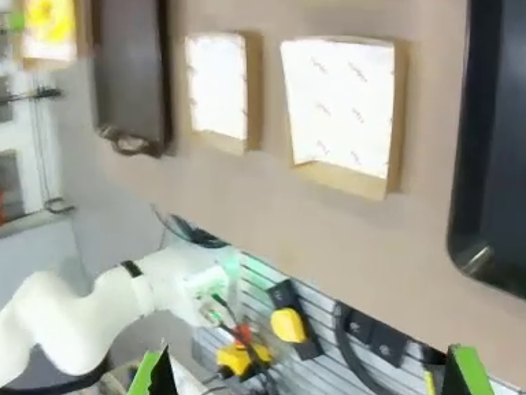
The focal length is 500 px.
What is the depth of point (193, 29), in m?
0.627
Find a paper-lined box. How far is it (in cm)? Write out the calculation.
Location: (344, 81)
Endpoints: (343, 39), (343, 189)
Apparent size = 189 - 39 = 150 px
Real size ≈ 14.7 cm
Depth = focal length × real size / apparent size = 500 × 14.7 / 150 = 49.0 cm
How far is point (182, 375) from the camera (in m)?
1.169
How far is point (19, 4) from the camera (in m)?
0.531
